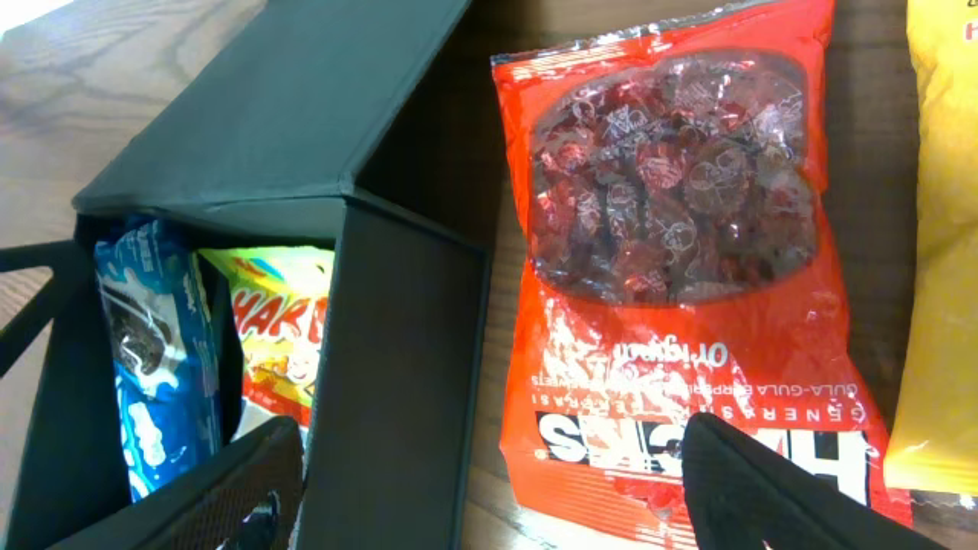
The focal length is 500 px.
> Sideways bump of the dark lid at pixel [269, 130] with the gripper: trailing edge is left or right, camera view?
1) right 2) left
1
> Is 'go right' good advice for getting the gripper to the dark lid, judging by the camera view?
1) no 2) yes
1
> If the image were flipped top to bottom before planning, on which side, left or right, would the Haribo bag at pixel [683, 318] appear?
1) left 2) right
2
